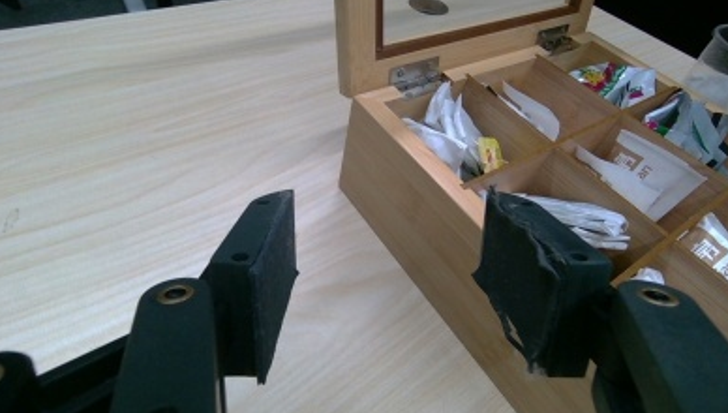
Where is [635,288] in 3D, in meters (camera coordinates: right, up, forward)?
(0.046, -0.014, 0.070)

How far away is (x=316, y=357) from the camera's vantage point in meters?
0.203

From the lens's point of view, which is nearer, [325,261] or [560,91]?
[325,261]

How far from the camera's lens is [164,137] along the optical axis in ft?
0.925

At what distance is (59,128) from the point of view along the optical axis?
0.273 metres

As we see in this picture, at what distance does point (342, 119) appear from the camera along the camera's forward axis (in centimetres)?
32.5

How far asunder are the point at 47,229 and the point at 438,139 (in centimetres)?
22.1

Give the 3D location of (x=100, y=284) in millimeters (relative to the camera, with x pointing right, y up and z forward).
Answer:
(-138, -41, 209)

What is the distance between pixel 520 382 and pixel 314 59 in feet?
1.015

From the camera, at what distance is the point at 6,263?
0.683 ft

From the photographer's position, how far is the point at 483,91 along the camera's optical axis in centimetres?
24.6

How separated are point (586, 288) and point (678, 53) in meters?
0.586

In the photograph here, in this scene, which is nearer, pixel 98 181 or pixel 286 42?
pixel 98 181

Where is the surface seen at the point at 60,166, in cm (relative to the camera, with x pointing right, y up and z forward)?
(-19.3, 2.6, 25.4)

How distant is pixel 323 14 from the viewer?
0.435 metres

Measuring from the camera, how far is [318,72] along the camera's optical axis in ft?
1.189

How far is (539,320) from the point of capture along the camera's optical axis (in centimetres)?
7.9

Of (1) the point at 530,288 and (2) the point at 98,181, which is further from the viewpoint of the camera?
(2) the point at 98,181

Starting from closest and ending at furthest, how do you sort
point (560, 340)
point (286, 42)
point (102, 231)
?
1. point (560, 340)
2. point (102, 231)
3. point (286, 42)

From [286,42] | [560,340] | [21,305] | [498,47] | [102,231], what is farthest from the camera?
[286,42]

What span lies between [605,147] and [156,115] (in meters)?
0.307

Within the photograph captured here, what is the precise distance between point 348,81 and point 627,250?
0.165 m

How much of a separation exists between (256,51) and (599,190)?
0.303 metres
